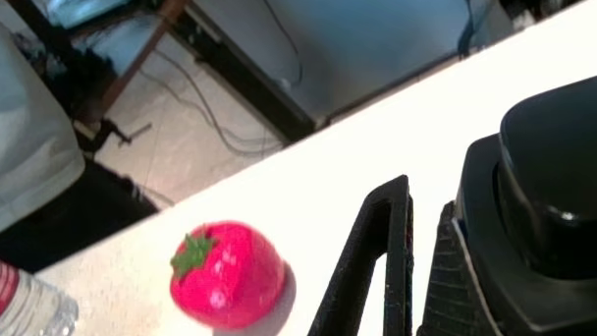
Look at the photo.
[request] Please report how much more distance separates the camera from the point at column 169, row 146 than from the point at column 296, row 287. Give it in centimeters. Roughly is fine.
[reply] 155 cm
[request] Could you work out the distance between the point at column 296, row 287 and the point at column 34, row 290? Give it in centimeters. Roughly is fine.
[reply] 27 cm
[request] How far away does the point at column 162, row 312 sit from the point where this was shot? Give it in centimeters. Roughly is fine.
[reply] 55 cm
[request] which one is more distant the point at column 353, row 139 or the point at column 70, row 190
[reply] the point at column 70, row 190
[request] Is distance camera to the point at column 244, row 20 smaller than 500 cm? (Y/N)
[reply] Y
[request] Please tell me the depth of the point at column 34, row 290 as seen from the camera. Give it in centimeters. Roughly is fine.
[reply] 61 cm
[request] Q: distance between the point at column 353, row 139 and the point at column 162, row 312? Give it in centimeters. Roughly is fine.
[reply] 22 cm
